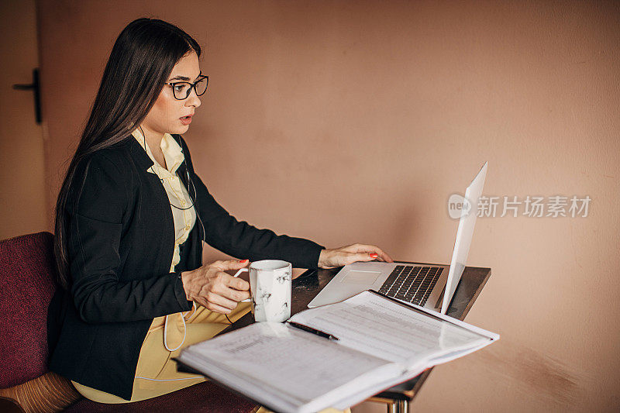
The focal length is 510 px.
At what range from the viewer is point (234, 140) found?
2.21 meters

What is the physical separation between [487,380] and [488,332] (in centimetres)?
105

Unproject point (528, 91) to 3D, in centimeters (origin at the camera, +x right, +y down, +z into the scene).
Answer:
(72, -38, 167)

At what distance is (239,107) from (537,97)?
117 centimetres

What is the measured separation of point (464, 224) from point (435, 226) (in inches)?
31.9

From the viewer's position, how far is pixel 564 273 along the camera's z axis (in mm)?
1689

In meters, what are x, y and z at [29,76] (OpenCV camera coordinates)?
(-1.61, -0.75, 2.91)

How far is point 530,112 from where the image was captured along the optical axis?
167 cm

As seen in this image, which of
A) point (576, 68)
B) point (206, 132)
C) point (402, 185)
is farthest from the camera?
point (206, 132)

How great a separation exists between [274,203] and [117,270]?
1.05 m

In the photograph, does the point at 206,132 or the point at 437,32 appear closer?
the point at 437,32

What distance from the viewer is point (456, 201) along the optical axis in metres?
1.83

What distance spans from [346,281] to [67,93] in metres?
2.03

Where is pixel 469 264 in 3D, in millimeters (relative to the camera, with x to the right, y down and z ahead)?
(566, 206, 1807)

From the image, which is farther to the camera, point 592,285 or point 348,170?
point 348,170

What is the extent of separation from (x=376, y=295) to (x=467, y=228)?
277 mm

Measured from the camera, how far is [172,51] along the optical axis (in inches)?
50.3

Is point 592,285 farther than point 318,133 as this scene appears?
No

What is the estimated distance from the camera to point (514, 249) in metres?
1.76

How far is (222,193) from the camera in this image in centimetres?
227

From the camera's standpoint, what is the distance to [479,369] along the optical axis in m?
1.86

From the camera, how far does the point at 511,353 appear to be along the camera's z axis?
5.90 feet

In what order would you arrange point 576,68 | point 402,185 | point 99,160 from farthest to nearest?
point 402,185, point 576,68, point 99,160
